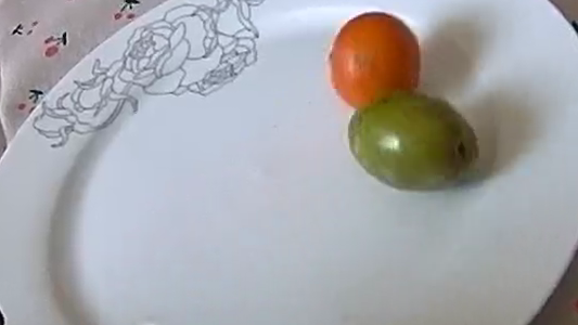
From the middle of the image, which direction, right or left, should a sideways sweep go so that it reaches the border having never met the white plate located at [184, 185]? right
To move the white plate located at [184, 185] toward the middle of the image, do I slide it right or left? right
